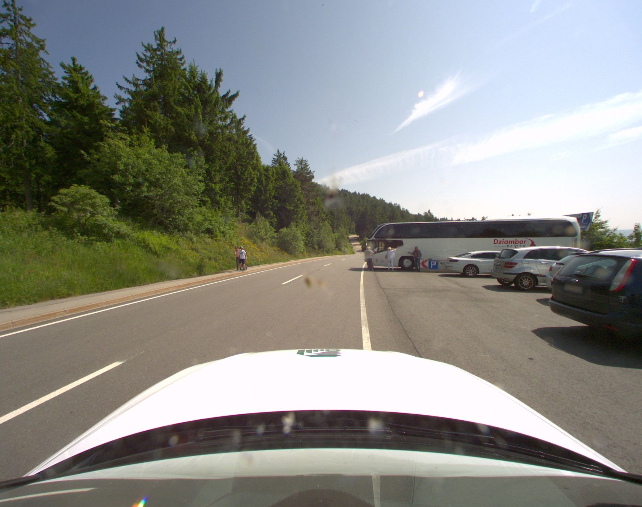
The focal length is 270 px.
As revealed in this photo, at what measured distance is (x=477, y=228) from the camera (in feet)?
59.0

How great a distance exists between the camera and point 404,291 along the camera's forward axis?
31.7ft

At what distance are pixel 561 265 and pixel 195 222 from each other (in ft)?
65.4

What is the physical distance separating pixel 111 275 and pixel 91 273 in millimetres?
611

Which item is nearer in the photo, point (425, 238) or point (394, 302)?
point (394, 302)

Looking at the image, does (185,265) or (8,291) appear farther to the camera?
(185,265)

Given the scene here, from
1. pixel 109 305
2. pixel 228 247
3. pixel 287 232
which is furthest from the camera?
pixel 287 232

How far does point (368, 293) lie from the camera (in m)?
9.05

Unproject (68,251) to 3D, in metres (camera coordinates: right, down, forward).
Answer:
(-9.80, -0.09, 10.14)

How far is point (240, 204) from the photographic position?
39.7 meters

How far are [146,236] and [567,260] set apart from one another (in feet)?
55.7

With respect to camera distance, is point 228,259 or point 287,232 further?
point 287,232

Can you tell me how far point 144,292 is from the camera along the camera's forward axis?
8991 mm

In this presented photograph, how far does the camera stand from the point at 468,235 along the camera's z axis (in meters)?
18.0

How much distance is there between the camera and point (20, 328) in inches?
214

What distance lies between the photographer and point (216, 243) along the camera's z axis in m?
22.1

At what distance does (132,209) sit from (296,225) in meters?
29.1

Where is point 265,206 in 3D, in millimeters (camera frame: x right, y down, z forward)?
(-8954, -7432, 42533)

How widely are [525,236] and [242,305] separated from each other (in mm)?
18149

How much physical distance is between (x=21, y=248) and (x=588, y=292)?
15344 millimetres

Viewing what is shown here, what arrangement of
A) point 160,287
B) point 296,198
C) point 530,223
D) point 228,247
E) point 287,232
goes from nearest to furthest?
1. point 160,287
2. point 530,223
3. point 228,247
4. point 287,232
5. point 296,198

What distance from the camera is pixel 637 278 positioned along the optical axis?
3.94 meters

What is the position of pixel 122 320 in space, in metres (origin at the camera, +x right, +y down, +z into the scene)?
(-4.43, 1.48, 5.89)
